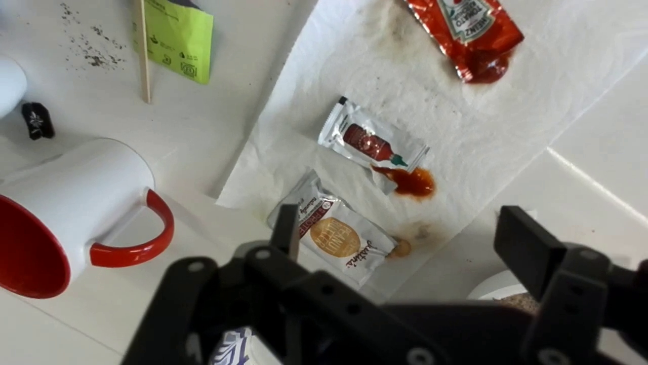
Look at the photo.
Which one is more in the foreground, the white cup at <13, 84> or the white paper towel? white paper towel
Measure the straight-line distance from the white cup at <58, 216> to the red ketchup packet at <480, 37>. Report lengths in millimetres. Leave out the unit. 286
